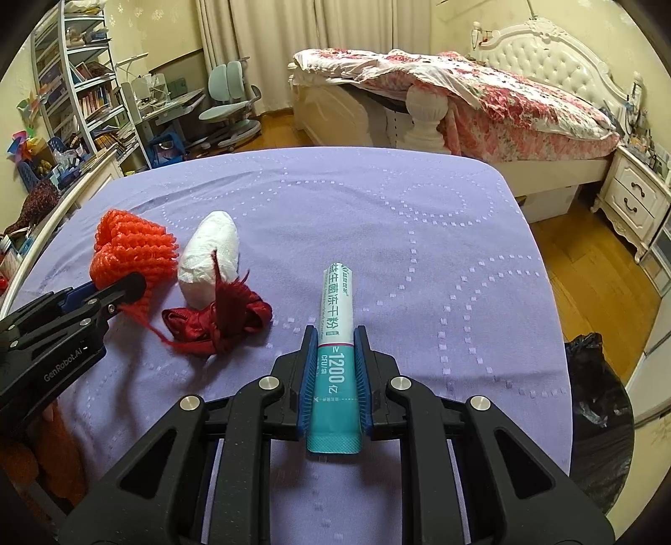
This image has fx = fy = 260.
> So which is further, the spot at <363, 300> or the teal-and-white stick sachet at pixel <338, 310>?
The spot at <363, 300>
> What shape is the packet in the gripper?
It is a long, narrow, flat-ended stick shape.
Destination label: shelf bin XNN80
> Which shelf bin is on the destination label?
Shelf bin XNN80
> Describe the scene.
A gripper holds a slim teal and white packet above a table covered with a purple cloth, where red and white soft items also lie. Behind it is a bedroom with a floral-covered bed, a white nightstand, a desk chair and crowded shelves. A black bag-lined bin sits to the right of the table.
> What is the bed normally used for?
Sleeping or resting
